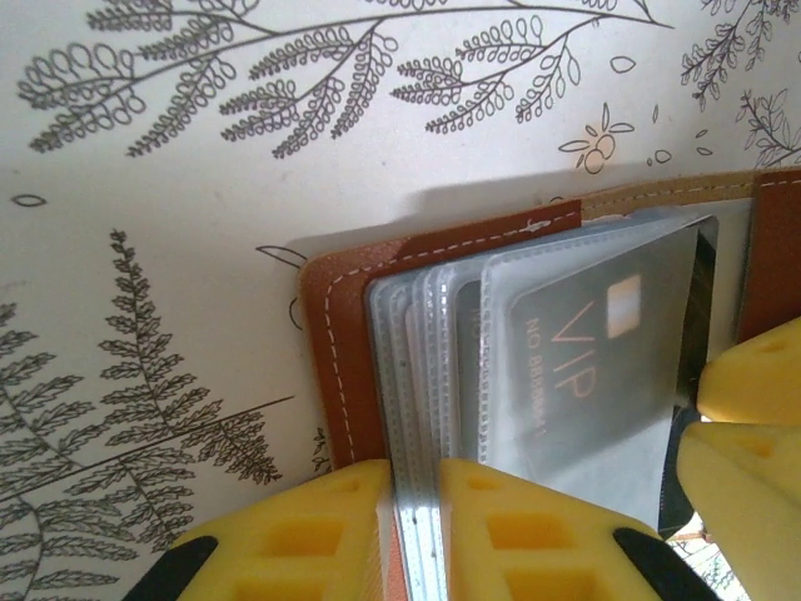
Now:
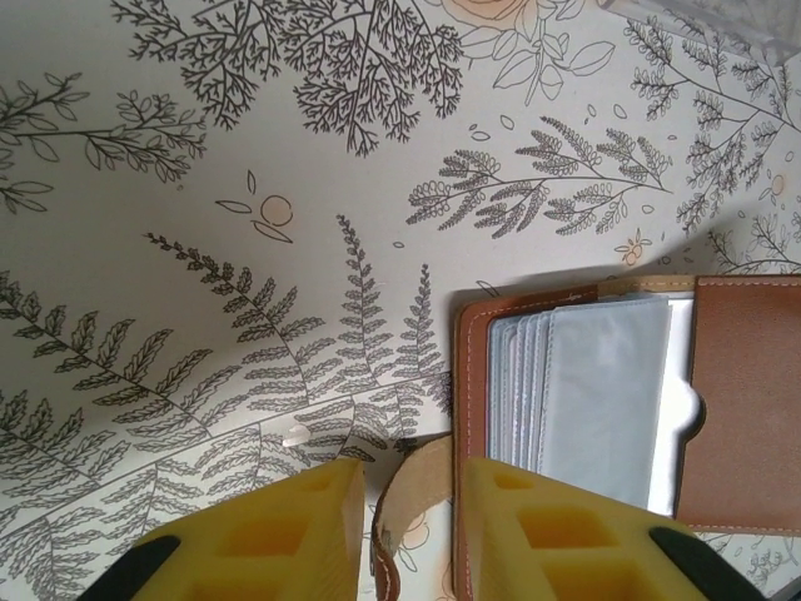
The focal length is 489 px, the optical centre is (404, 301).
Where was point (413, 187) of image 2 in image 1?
[24, 64]
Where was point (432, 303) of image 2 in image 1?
[161, 304]
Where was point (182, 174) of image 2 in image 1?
out of view
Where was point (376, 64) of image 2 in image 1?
out of view
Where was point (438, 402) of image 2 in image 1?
[229, 466]
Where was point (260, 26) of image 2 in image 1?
out of view
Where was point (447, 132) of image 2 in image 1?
out of view
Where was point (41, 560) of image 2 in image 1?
out of view
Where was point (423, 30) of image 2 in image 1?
out of view
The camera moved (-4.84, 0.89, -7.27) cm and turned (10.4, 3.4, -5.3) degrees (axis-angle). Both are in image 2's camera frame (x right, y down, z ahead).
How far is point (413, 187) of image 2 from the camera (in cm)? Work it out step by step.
Same point in image 1: (24, 64)
Lens distortion: small
Corrected for the turn = (24, 64) rotated by (-10.4, -3.4, 5.3) degrees = (26, 124)
Disparity in x = 26 - 413 = -387 px
Pixels from centre = 26 - 404 = -378 px
Depth = (focal length · move right - pixels from centre · move ahead) / disparity = (489 · (-4.84) - (-378) · (-7.27)) / (-387) = (-2366.76 - 2748.06) / (-387) = -5114.82 / (-387) = 13.2 cm
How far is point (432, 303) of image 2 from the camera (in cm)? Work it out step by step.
Same point in image 1: (161, 304)
Lens distortion: small
Corrected for the turn = (161, 304) rotated by (-10.4, -3.4, 5.3) degrees = (117, 370)
Disparity in x = 117 - 432 = -315 px
Pixels from centre = 117 - 404 = -287 px
Depth = (focal length · move right - pixels from centre · move ahead) / disparity = (489 · (-4.84) - (-287) · (-7.27)) / (-315) = (-2366.76 - 2086.49) / (-315) = -4453.25 / (-315) = 14.1 cm
